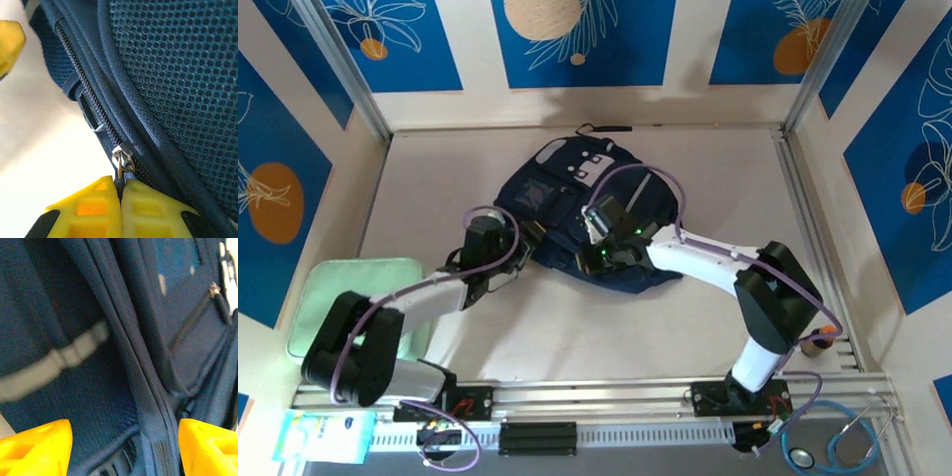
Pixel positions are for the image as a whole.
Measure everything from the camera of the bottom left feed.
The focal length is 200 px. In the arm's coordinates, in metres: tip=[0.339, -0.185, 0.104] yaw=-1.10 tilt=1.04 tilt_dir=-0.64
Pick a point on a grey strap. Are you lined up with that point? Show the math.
Grey strap: pixel (47, 364)
Where the gripper would land if it went straight down: (59, 411)
Gap right in the picture ≈ -0.005 m
Gap up in the picture ≈ 0.030 m
Picture right, in the arm's axes = (cos(yaw), sin(yaw)) = (cos(-1.10), sin(-1.10)) = (0.454, -0.891)
Picture up, in the arm's axes = (-sin(yaw), cos(yaw)) = (0.891, 0.454)
Move = gap right × picture right + gap up × picture up = -0.005 × (0.454, -0.891) + 0.030 × (0.891, 0.454) = (0.024, 0.018) m
Goal = tip + move = (0.339, -0.185) + (0.024, 0.018) = (0.363, -0.167) m
Distance to move = √(0.024² + 0.018²) = 0.030 m
Lined up (within 0.02 m)? 0.030 ≥ 0.02, so no
